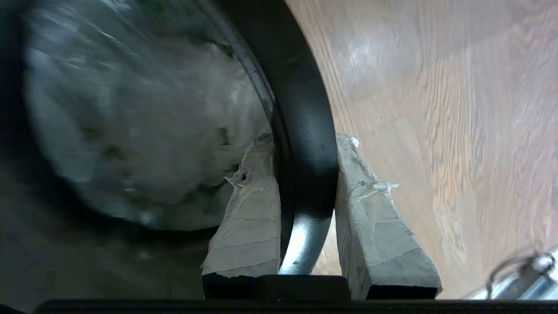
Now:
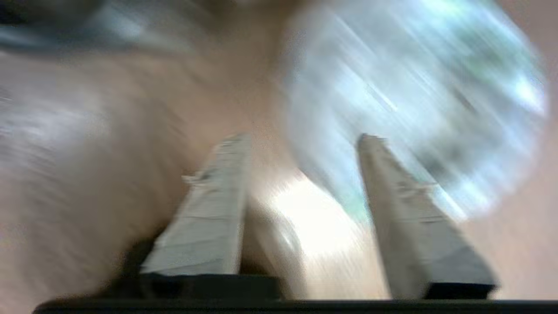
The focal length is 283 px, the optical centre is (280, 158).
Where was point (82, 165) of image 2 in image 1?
out of view
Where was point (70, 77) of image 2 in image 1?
out of view
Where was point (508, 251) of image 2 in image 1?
[432, 176]
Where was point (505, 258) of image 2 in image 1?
[431, 183]
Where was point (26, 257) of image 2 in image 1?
out of view
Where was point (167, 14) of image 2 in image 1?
out of view
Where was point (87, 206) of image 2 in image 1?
out of view
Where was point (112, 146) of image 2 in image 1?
out of view
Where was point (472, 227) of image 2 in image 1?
[392, 164]
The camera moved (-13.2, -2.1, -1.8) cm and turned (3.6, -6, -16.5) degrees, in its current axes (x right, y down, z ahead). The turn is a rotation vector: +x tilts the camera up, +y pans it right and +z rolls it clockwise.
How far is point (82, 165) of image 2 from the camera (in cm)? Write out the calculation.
Same point in image 1: out of view, so can't triangulate
Estimated depth ≈ 55.5 cm
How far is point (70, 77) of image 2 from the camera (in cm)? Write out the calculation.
Same point in image 1: out of view, so can't triangulate
Estimated depth ≈ 49.8 cm
